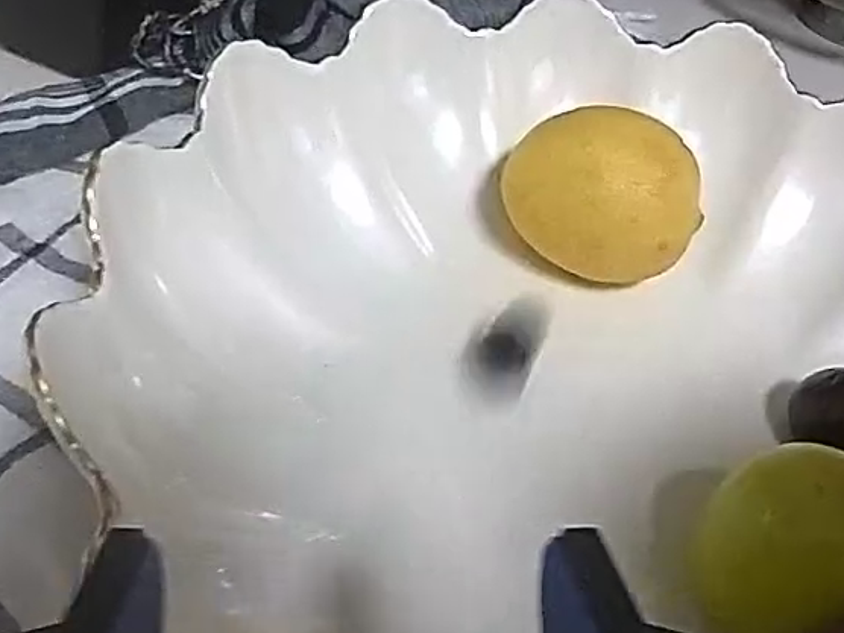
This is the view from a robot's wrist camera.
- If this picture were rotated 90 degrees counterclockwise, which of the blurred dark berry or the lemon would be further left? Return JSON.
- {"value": "the lemon"}
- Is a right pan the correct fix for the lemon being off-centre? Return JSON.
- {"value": "yes"}
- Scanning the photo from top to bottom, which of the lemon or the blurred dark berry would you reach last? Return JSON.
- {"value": "the blurred dark berry"}
